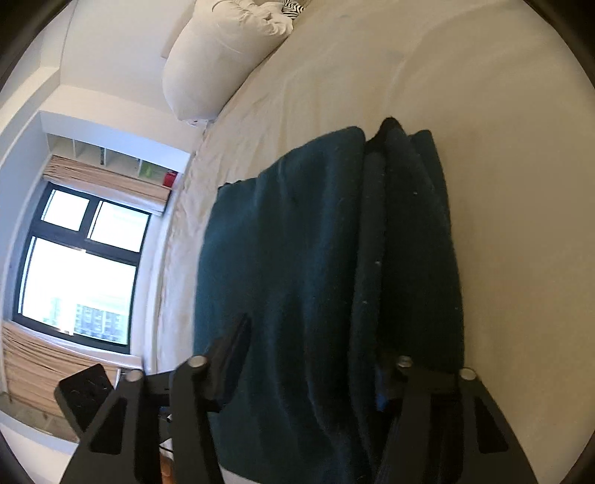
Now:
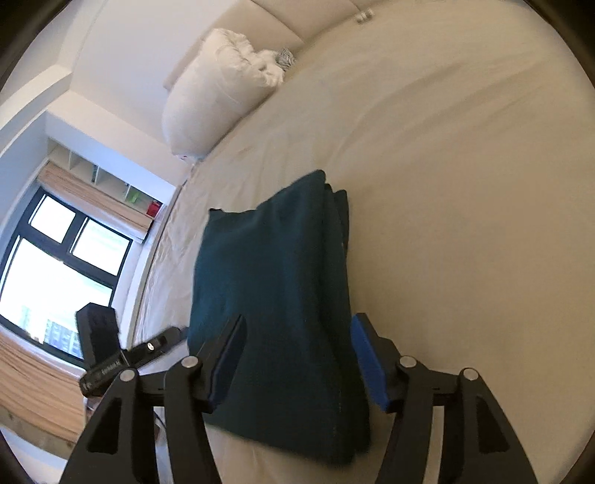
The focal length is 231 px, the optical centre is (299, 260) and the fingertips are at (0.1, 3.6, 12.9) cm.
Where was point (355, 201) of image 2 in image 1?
[444, 143]
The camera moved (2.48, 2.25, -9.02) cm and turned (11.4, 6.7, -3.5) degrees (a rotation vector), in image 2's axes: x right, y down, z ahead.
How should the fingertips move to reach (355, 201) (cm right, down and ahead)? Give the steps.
Match in image 1: (444, 143)
Lens distortion: too large to triangulate
Estimated depth ≈ 22.4 cm
Right of the camera ≈ 5.7 cm
Down from the camera ≈ -5.9 cm
From the fingertips = (right, down, depth) − fingertips = (5.7, -5.9, 22.4) − (0.1, 3.6, 12.9) = (5.6, -9.5, 9.5) cm
Between the fingers? no
